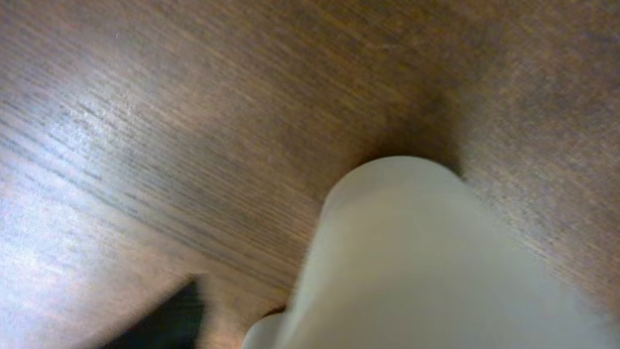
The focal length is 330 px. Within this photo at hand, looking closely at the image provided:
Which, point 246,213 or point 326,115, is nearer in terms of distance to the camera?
point 326,115

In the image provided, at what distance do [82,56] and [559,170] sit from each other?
172mm

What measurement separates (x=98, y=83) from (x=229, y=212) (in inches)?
2.69

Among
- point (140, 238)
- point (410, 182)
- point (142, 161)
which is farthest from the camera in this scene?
point (140, 238)

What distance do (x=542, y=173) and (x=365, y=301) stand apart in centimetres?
9.1

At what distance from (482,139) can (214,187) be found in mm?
103

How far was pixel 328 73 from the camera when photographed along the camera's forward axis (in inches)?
4.19

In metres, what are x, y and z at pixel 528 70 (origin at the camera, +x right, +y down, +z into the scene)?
(0.067, -0.032, 0.099)

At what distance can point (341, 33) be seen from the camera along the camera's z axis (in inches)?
3.93

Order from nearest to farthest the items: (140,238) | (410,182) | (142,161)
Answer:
(410,182) → (142,161) → (140,238)

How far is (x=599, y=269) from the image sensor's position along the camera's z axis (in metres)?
0.135

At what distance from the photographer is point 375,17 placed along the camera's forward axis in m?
0.096

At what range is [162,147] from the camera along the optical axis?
129mm

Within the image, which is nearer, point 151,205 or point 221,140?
point 221,140

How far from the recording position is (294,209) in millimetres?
137

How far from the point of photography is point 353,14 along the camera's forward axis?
0.317ft

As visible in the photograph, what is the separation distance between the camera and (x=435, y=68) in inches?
4.00

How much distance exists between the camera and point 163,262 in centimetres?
16.4

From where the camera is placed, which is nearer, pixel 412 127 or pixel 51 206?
pixel 412 127

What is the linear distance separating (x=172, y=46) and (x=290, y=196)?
0.068 m

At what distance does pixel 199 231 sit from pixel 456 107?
0.387 ft

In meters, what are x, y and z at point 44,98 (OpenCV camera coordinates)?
(-0.099, -0.029, 0.123)

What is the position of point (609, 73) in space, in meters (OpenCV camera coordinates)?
(0.091, -0.031, 0.096)
